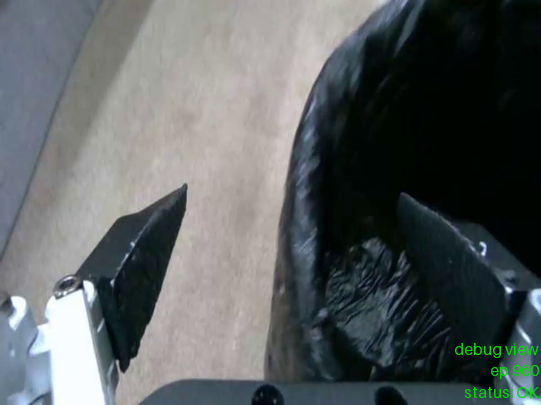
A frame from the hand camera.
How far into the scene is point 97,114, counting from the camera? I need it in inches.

18.3 inches

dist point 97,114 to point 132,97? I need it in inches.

2.4 inches

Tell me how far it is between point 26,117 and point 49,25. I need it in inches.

5.1 inches

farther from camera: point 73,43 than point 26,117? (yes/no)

yes

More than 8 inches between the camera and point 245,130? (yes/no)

yes

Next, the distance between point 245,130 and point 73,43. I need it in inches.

13.8 inches

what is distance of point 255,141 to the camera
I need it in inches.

17.6 inches

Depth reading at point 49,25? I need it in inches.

17.6 inches

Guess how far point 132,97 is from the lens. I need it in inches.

18.8 inches

